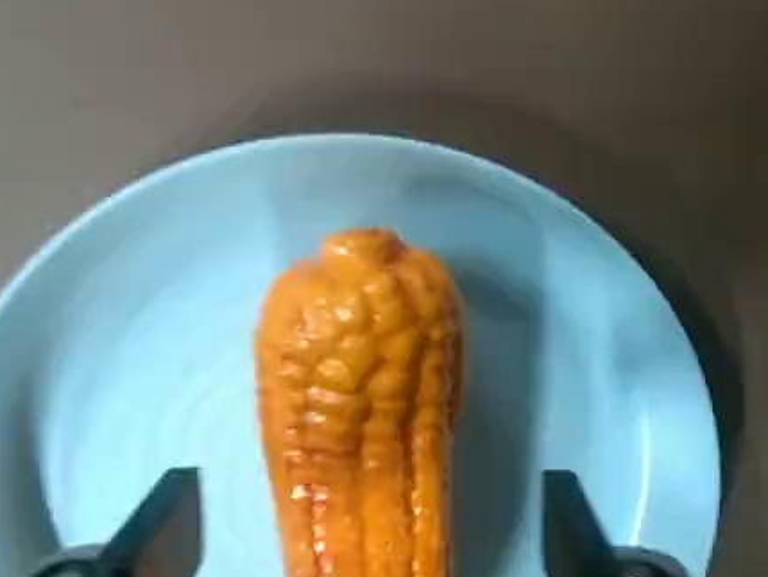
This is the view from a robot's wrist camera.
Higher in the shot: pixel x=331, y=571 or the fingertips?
The fingertips are higher in the shot.
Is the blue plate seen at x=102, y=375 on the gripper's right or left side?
Left, no doubt.
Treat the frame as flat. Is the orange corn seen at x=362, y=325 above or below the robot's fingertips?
The orange corn seen at x=362, y=325 appears above the robot's fingertips in the frame.
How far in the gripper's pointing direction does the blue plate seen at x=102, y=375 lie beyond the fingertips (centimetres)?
Still 1.6 centimetres.
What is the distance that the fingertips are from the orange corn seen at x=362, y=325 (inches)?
1.9 inches away.
